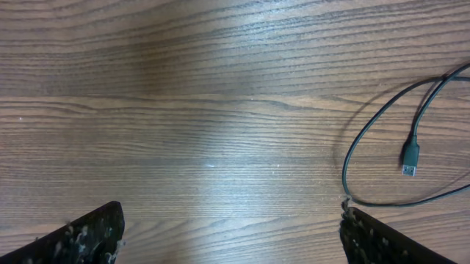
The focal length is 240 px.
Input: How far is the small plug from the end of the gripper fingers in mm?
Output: 274
